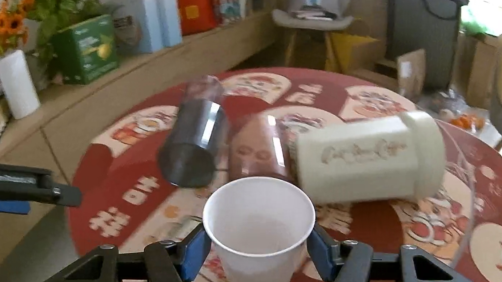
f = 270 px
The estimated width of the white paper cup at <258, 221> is 51 mm.
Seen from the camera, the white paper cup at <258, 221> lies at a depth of 155 mm.
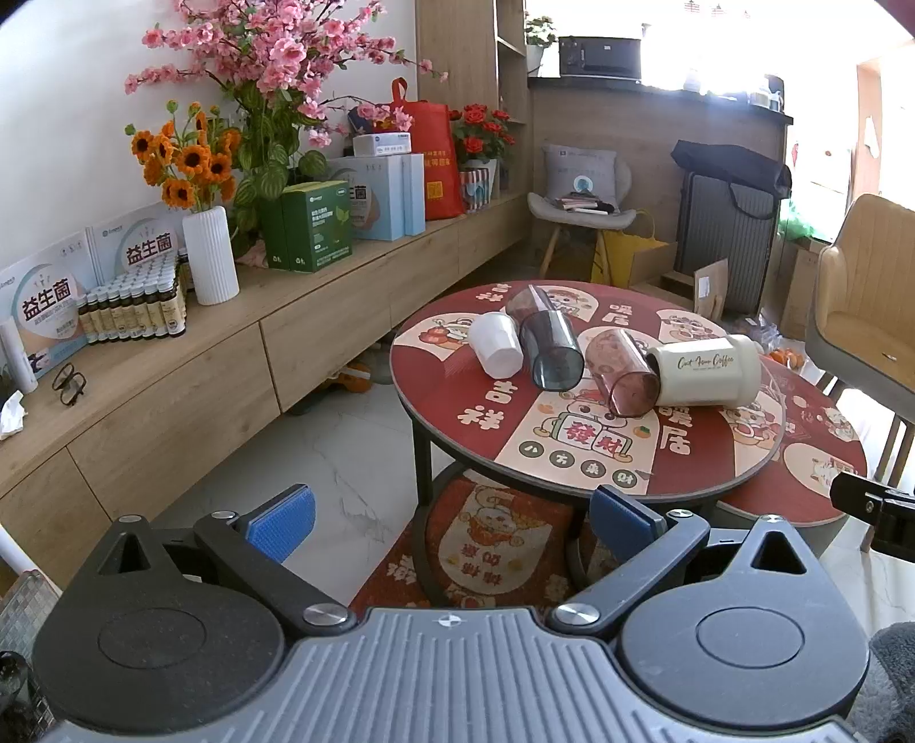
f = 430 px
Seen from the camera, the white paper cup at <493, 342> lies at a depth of 500 mm.
